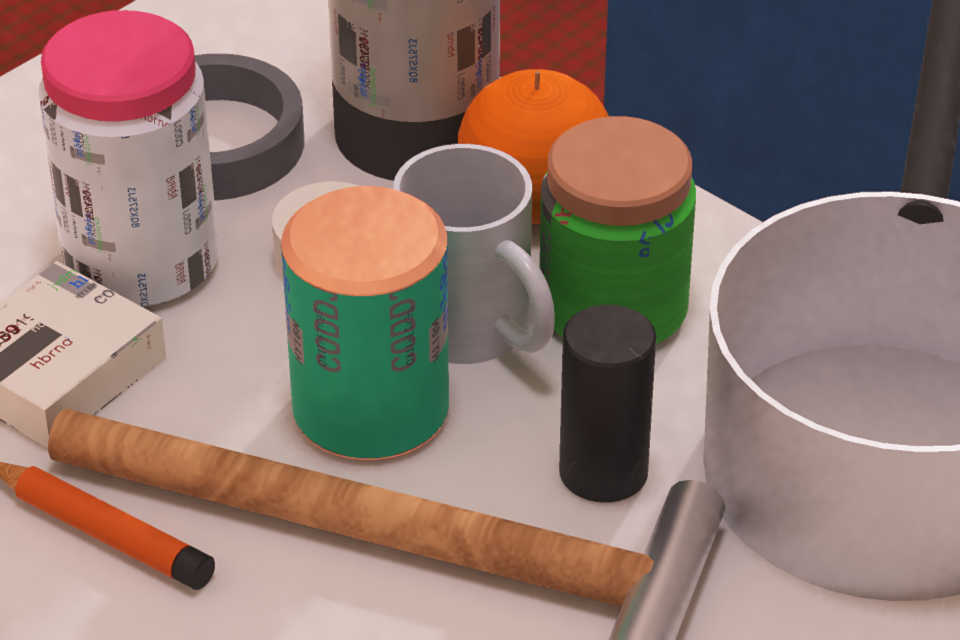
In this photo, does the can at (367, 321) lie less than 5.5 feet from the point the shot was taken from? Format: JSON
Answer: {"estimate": true}
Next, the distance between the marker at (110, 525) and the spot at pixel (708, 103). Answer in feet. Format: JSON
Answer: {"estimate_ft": 2.7}
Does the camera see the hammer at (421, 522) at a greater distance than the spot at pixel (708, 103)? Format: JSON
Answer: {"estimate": false}
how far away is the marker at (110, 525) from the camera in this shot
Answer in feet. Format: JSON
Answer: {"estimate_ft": 3.8}
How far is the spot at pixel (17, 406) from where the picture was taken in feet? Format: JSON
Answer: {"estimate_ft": 4.0}
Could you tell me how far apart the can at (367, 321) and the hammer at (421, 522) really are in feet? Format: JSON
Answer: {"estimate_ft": 0.3}
